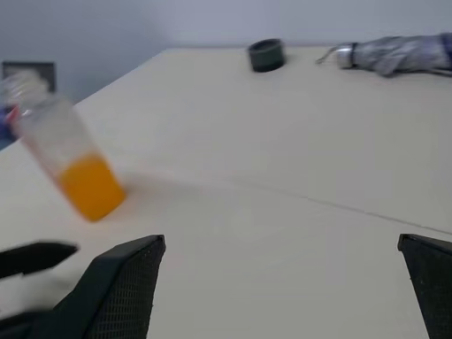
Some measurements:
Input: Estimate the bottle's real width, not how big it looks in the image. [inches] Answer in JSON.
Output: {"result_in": 2.4}
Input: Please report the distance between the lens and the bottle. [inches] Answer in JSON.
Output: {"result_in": 14.2}
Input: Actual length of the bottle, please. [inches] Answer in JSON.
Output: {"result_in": 6.6}
